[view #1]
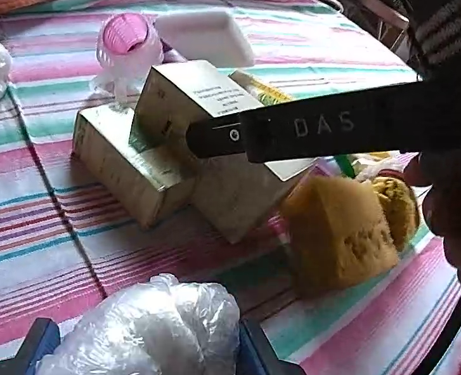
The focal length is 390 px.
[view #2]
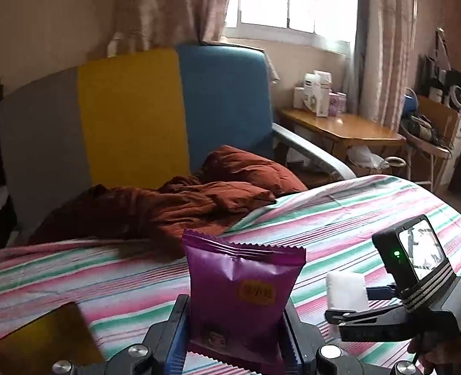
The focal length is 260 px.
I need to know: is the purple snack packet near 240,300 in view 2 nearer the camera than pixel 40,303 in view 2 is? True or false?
true
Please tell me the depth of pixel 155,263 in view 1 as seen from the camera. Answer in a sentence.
From the lens, pixel 155,263 in view 1 is about 7.5 inches away.
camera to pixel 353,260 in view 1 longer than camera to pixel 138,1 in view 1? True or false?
false
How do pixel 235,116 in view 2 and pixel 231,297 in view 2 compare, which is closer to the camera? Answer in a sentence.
Of pixel 235,116 in view 2 and pixel 231,297 in view 2, nearest the camera position is pixel 231,297 in view 2.
